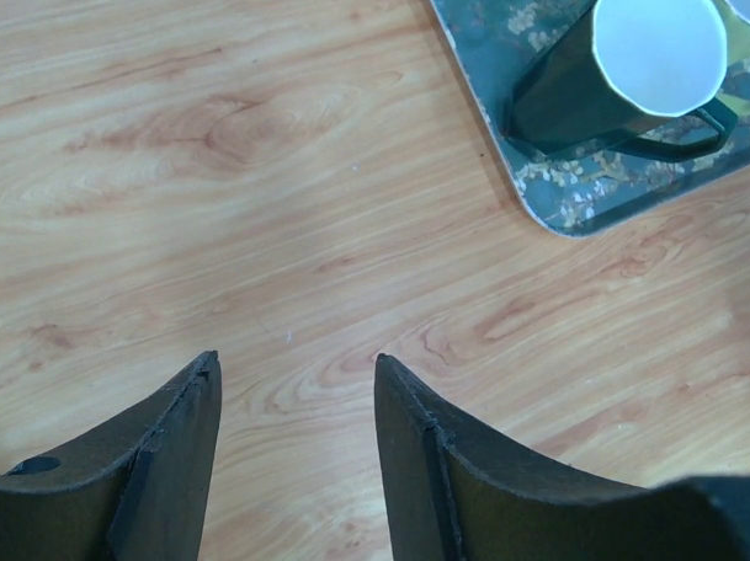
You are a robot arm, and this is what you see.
> Looking at a transparency of this image from the side where it reads correctly, is the mug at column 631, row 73 to the left or right?
Options: right | left
right
> Splitting the photo into two halves along a vertical line through the gripper, is the mug found in the left or right part?
Options: left | right
right
